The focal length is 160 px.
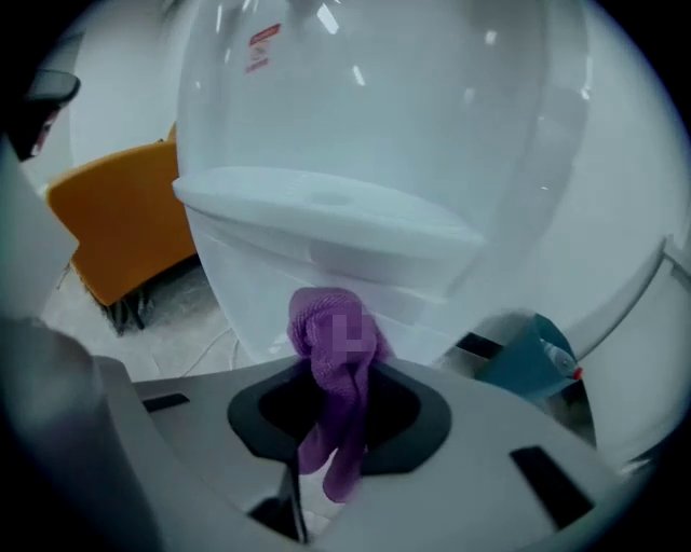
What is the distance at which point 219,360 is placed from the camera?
38.6 cm

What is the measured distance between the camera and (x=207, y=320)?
17.80 inches

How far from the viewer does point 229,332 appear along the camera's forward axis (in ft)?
1.45

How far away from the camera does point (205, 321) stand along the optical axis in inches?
17.66

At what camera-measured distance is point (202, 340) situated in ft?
1.32

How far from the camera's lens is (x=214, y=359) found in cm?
38.4

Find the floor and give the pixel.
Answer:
(174, 340)

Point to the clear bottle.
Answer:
[559,359]

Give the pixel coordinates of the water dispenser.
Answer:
(325, 232)

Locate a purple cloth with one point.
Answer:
[329,335]
